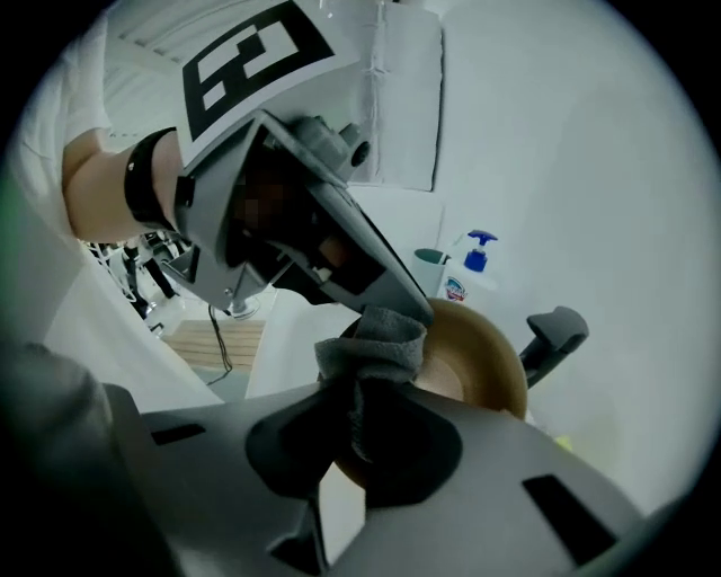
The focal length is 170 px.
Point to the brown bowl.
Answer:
(483,353)

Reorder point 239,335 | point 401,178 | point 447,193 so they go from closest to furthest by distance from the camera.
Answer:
point 447,193
point 401,178
point 239,335

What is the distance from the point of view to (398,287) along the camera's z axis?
0.322 ft

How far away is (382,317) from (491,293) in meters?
0.192

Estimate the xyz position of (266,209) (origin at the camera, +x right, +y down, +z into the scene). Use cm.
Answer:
(-4.9, -4.2, 7.6)

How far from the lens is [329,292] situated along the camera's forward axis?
9.7 centimetres

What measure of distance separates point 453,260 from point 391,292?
0.207m

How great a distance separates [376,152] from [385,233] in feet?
0.781

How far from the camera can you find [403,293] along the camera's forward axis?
100mm

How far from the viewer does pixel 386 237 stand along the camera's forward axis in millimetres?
466

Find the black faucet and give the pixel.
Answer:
(551, 335)

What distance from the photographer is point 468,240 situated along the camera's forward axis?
352 millimetres

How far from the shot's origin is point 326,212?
77mm

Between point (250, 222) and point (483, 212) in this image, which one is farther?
point (483, 212)

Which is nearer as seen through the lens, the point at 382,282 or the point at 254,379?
the point at 382,282

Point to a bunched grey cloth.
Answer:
[377,342]

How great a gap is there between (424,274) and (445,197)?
280 mm

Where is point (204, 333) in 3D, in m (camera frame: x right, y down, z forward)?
(-1.321, 0.365, 1.110)

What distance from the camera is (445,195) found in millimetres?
411

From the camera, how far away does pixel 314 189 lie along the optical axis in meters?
0.069
